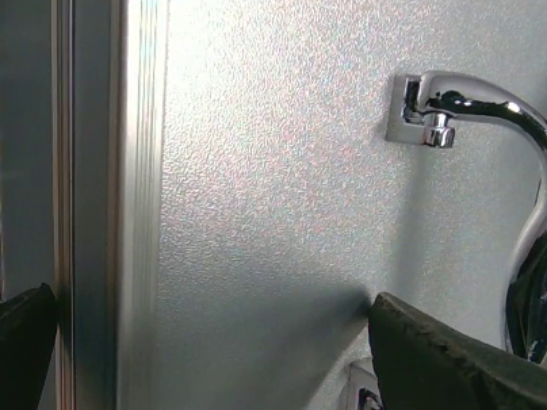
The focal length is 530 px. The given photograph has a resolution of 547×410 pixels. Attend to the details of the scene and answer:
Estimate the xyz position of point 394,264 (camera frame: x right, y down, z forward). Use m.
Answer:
(0.034, 0.017, 0.154)

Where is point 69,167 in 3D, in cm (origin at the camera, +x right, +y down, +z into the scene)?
(-4.7, -0.9, 11.9)

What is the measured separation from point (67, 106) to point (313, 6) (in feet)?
0.192

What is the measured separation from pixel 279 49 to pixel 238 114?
16 mm

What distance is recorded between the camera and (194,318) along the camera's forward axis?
0.116 m

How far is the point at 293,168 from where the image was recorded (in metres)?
0.124

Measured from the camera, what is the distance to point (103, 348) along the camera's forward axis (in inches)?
4.34

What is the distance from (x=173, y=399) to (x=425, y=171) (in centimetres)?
9.1

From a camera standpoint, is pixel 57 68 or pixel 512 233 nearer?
pixel 57 68

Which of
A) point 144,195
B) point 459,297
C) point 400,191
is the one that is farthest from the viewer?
point 459,297

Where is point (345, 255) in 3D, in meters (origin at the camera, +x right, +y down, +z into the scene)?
(0.018, 0.013, 0.140)

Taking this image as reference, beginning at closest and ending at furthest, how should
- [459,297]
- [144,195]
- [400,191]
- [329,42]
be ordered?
[144,195] → [329,42] → [400,191] → [459,297]

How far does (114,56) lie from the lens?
0.313 ft

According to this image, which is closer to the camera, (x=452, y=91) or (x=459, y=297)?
(x=452, y=91)

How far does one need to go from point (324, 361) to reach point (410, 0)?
0.095 meters

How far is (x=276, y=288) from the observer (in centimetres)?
12.8

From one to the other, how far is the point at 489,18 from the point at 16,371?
0.155 m

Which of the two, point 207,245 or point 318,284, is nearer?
point 207,245

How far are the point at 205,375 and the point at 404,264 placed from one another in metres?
0.068

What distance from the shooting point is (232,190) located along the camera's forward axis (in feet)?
0.376

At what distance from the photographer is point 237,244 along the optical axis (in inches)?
4.67

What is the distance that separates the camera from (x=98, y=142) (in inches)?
4.09

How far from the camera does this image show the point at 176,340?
114 mm
